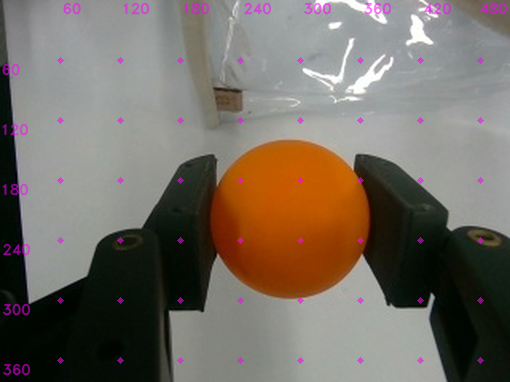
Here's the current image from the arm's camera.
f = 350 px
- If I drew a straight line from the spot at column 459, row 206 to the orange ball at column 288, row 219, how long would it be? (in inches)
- That's roughly 8.4 inches.
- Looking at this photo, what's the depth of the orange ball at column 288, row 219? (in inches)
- Estimated at 3.2 inches.
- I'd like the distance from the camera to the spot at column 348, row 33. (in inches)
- Maybe 10.1 inches.
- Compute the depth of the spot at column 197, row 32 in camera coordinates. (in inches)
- 5.8 inches or so.
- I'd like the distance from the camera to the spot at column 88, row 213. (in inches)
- The depth is 10.8 inches.
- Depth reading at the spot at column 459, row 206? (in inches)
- Somewhere near 9.6 inches.
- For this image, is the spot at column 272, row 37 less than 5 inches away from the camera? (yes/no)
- No
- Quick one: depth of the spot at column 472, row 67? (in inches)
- It's about 9.7 inches away.
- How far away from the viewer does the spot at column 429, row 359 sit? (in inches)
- It's about 9.5 inches away.
